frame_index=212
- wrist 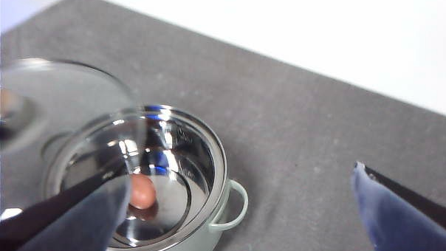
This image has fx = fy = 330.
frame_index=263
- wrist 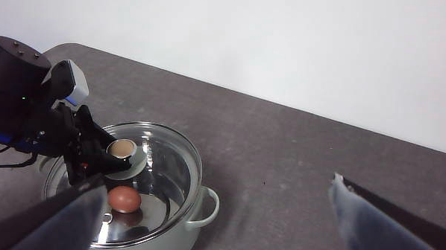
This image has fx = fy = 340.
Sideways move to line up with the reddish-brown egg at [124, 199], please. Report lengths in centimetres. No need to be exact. Probably 15 centimeters to the left.
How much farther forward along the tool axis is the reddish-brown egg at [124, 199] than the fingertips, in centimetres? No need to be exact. Something like 34 centimeters.
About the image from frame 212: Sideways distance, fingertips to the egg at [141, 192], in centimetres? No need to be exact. Close to 14 centimeters to the left.
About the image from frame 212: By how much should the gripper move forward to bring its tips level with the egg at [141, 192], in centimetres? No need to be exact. I'd say 28 centimeters.
